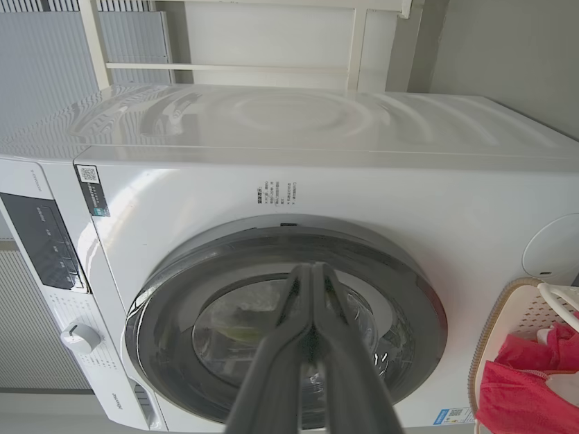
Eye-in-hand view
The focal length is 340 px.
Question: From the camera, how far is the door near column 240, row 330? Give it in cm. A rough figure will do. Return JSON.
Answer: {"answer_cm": 53}

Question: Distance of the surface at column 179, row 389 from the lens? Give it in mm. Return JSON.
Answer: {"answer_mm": 526}

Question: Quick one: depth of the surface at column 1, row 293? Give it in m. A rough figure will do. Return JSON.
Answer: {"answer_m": 1.43}

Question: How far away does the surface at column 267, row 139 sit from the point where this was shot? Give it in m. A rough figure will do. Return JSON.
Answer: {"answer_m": 0.42}

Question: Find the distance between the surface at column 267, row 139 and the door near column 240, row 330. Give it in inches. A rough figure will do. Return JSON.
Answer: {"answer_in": 12}

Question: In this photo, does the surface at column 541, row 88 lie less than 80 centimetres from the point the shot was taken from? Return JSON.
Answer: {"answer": true}

